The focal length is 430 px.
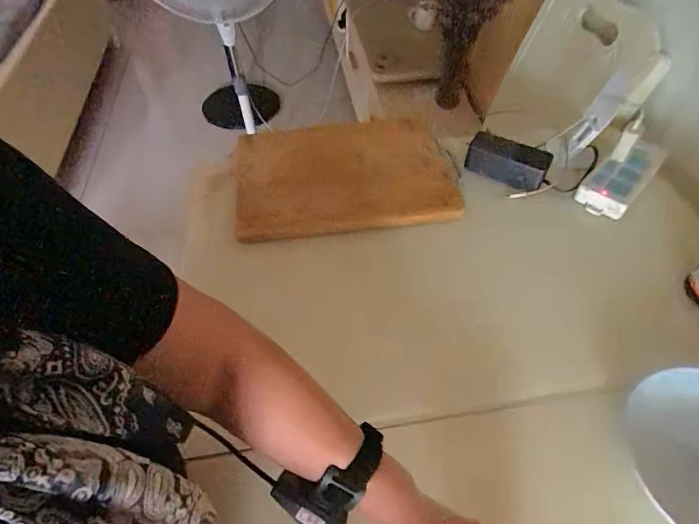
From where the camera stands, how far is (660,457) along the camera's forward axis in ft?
1.484

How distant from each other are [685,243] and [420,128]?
1.458ft

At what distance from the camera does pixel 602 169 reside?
2.281 ft

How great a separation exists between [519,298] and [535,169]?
21.7 centimetres

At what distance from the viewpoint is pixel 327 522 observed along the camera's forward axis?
36.1 cm

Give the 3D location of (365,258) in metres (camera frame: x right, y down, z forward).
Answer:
(0.029, -0.006, 0.755)

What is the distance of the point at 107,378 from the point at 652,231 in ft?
2.346

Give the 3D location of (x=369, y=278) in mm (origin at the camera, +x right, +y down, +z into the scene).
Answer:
(37, 30, 777)

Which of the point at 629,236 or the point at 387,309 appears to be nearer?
the point at 629,236

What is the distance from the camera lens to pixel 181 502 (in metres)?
0.191

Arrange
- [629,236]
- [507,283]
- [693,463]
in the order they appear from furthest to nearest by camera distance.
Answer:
[507,283], [629,236], [693,463]

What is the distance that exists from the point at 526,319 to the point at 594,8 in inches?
26.17

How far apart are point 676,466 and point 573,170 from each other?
1.579 feet

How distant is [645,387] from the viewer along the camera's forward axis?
1.582 feet

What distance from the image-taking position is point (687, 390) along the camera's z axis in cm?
46.9

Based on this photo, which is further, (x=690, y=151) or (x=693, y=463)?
(x=690, y=151)

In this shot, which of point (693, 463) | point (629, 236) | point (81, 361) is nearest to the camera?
point (81, 361)

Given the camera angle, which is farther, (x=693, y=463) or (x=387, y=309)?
(x=387, y=309)

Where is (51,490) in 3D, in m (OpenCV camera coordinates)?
(-0.101, 0.077, 0.146)

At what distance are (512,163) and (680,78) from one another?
0.332 metres

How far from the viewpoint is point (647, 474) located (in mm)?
452

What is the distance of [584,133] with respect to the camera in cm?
72.3

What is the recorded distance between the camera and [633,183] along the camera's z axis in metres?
0.668
